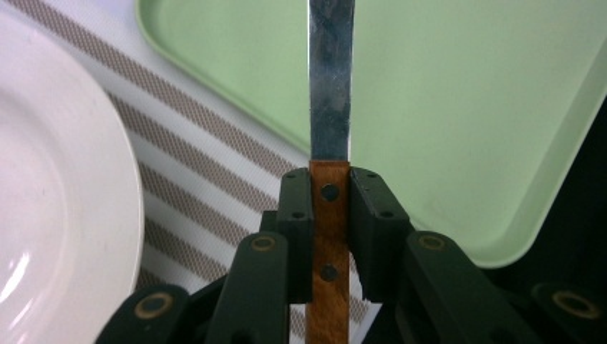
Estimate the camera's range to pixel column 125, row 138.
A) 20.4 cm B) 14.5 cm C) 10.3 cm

B

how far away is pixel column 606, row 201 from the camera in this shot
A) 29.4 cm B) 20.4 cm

B

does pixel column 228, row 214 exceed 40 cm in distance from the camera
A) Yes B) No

B

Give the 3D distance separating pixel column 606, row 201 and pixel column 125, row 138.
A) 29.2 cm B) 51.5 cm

A

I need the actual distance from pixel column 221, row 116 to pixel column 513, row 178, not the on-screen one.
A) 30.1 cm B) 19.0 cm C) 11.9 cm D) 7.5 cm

B

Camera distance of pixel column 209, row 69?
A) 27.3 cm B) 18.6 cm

B

